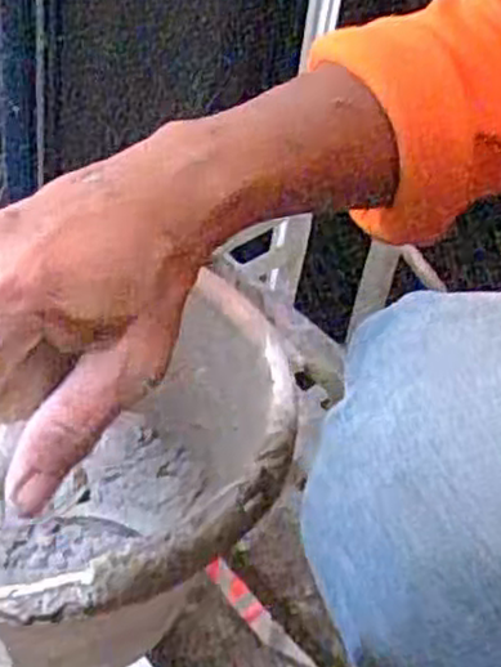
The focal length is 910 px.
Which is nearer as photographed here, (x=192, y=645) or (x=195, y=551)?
(x=195, y=551)

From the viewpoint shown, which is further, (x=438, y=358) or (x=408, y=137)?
(x=408, y=137)

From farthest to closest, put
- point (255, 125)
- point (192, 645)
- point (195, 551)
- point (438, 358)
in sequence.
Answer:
point (192, 645) > point (195, 551) > point (255, 125) > point (438, 358)

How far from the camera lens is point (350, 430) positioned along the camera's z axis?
26.1cm

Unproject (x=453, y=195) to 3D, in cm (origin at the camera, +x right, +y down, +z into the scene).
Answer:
(8.8, -6.1, 40.8)

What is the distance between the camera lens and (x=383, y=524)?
0.801 feet

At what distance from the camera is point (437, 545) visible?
231 millimetres

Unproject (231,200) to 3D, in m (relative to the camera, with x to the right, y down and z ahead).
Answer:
(-0.007, -0.050, 0.342)

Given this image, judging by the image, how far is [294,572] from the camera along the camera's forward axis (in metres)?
0.696

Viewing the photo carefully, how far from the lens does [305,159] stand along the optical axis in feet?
1.164

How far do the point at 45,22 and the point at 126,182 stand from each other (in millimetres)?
1580

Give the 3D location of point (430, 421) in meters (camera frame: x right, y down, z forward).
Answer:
(0.044, 0.021, 0.237)

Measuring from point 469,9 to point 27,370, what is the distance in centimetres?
25.0

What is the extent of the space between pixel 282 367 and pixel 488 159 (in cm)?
21.9

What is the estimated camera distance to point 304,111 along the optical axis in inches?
14.28

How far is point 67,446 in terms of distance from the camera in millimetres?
317

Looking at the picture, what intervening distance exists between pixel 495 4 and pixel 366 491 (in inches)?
9.95

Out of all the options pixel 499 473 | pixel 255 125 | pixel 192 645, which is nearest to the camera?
pixel 499 473

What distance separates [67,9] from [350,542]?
174.5cm

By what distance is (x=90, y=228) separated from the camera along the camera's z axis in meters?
0.317

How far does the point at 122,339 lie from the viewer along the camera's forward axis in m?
0.319

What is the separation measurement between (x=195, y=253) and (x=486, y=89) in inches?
5.98

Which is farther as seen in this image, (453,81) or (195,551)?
(195,551)
